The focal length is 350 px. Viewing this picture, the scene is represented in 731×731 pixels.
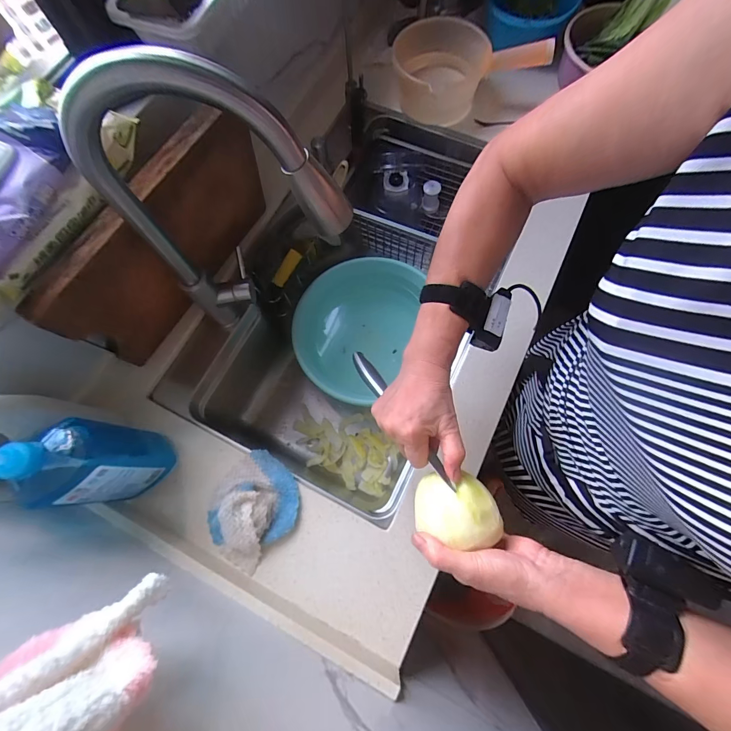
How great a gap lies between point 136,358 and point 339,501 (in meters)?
0.400

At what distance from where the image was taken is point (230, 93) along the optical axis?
277mm

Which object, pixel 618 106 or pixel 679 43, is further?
pixel 618 106

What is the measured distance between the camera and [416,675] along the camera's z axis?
524 mm

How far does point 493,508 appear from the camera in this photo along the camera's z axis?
1.161ft

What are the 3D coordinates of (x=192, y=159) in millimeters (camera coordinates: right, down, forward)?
(-220, -263, 453)

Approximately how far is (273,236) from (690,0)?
25.13 inches

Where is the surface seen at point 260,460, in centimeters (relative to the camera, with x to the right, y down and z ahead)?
(-16.4, 14.9, 55.6)

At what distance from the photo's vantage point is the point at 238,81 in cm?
28.1

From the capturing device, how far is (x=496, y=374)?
57.7 cm

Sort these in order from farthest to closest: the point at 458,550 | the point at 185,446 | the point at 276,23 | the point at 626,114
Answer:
the point at 276,23 > the point at 185,446 > the point at 458,550 > the point at 626,114

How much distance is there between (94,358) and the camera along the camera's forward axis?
21.65 inches

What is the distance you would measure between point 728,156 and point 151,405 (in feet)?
2.314

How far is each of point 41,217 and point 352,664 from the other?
623mm

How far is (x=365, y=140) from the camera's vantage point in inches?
32.15

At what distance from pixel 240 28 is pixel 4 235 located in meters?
0.478

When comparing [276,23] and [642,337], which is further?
[276,23]

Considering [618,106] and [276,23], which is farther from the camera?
[276,23]

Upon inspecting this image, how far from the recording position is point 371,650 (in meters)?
0.476

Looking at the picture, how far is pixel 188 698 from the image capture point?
0.288 meters

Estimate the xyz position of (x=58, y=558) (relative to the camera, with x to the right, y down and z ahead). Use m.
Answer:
(-0.336, 0.211, 0.389)

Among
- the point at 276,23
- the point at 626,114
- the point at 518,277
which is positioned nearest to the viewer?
the point at 626,114

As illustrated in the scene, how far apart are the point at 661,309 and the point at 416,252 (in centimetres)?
62.2
